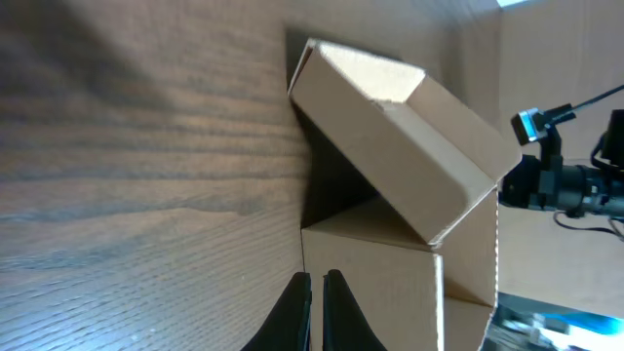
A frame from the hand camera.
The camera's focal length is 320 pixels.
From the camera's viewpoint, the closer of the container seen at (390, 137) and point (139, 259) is point (139, 259).
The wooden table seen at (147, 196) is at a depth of 15.0 cm.
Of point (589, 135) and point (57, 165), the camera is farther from point (589, 135).
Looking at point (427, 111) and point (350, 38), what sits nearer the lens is point (350, 38).
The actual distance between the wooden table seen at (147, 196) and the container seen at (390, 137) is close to 13.2 cm.
